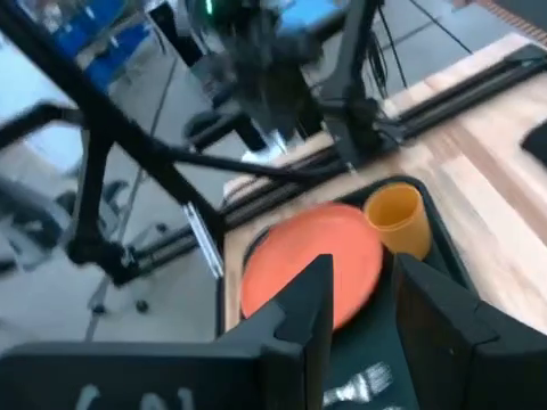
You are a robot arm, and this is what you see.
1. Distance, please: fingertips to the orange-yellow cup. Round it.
0.44 meters
